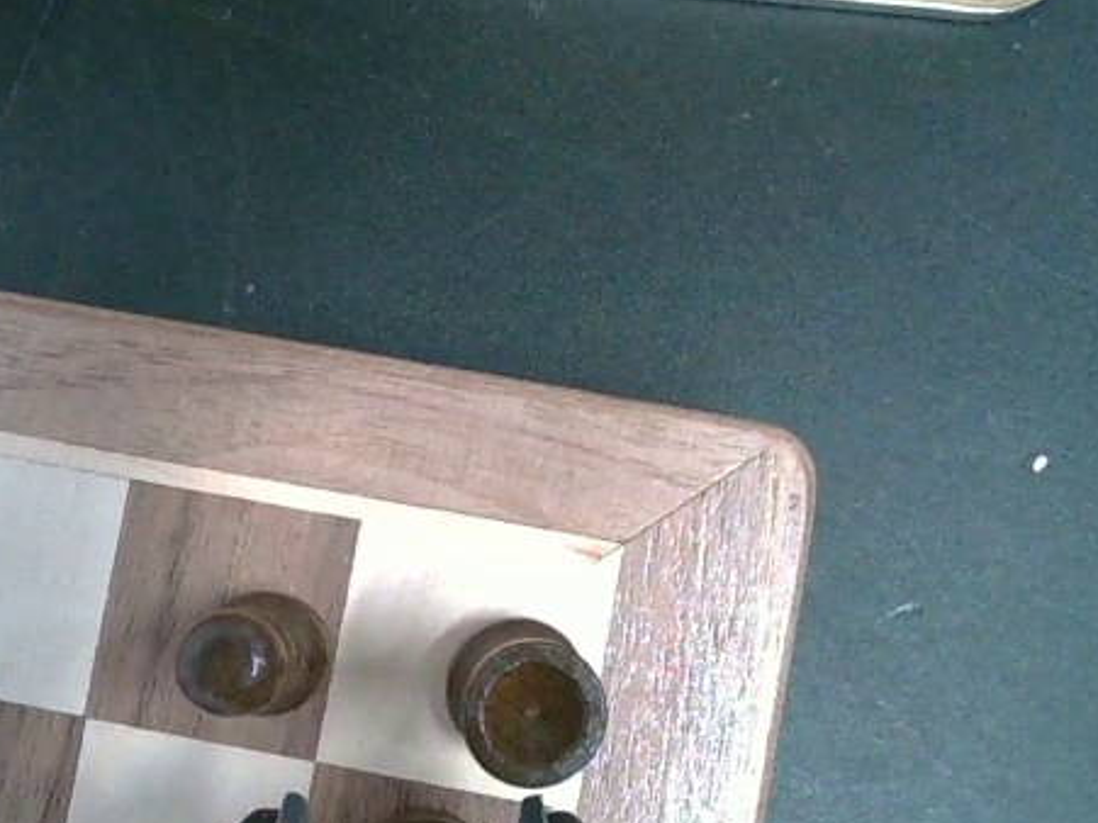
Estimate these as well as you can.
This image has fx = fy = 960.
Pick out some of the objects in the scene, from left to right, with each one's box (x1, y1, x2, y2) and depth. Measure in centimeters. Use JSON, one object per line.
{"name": "brown wooden chess piece", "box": [175, 592, 331, 716], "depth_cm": 9.4}
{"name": "brown wooden chess piece", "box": [448, 618, 606, 789], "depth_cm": 8.8}

